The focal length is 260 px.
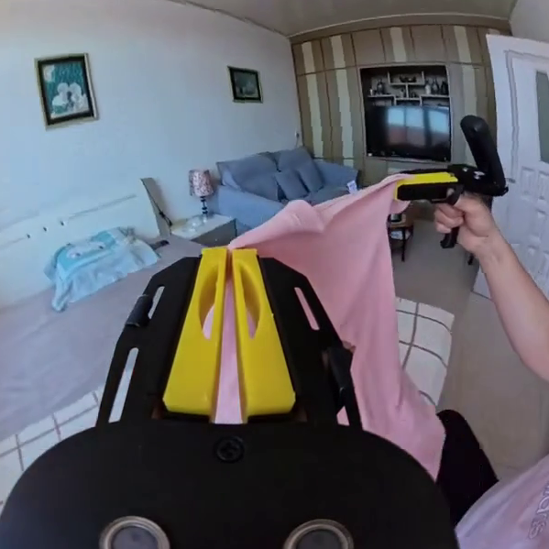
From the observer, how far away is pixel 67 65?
1.212 m

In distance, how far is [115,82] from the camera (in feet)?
5.338

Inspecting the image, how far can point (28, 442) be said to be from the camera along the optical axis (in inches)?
21.94

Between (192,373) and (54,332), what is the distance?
1.691 m

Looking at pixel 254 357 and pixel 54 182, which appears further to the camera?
pixel 54 182

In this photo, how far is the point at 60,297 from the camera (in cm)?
139.8

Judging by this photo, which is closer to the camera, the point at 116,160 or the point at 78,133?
the point at 78,133

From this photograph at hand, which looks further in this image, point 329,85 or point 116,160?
point 329,85

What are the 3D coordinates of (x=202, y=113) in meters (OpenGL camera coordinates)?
(-0.760, 1.843, -2.498)

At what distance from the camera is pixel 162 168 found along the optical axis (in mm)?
2334

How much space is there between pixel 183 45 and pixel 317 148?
281.0 centimetres

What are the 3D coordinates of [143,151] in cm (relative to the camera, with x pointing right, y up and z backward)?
(-124.6, 120.6, -210.7)

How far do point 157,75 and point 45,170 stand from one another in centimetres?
147.7

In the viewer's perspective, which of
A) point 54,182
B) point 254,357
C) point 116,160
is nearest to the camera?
point 254,357

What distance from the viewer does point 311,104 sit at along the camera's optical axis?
3.818 m

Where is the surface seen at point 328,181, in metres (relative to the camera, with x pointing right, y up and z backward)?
(0.896, 1.447, -3.919)

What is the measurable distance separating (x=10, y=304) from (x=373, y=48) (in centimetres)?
531.5

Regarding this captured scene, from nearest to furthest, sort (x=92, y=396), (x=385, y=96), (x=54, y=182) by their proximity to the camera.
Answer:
(x=92, y=396) → (x=54, y=182) → (x=385, y=96)

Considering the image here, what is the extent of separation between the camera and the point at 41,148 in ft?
4.352

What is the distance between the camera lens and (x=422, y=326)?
1093 mm

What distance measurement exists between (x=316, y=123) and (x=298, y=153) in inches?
31.08

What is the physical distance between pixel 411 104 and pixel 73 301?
4.909 meters

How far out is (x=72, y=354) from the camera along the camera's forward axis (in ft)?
3.339
